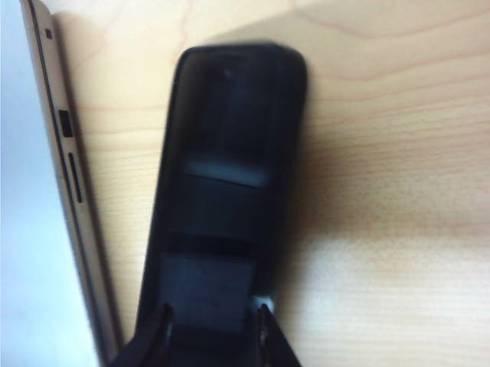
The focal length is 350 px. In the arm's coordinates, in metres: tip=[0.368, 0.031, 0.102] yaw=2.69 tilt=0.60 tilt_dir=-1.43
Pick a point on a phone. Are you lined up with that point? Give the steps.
Phone: at (230, 154)
Spot straight below the gripper: (261, 277)
Gap right in the image ≈ -0.014 m
Gap up in the image ≈ 0.045 m
Image right, in the arm's axes = (cos(yaw), sin(yaw)) = (cos(2.69), sin(2.69)) = (-0.900, 0.436)
Image up, in the arm's axes = (-sin(yaw), cos(yaw)) = (-0.436, -0.900)
Move = gap right * image right + gap up * image up = -0.014 * (-0.900, 0.436) + 0.045 * (-0.436, -0.900) = (-0.007, -0.047) m
Target = tip + move = (0.368, 0.031) + (-0.007, -0.047) = (0.361, -0.016) m
Distance to move = sqrt((-0.007)^2 + (-0.047)^2) = 0.048 m
Lined up (within 0.02 m)? 0.048 >= 0.02, so no
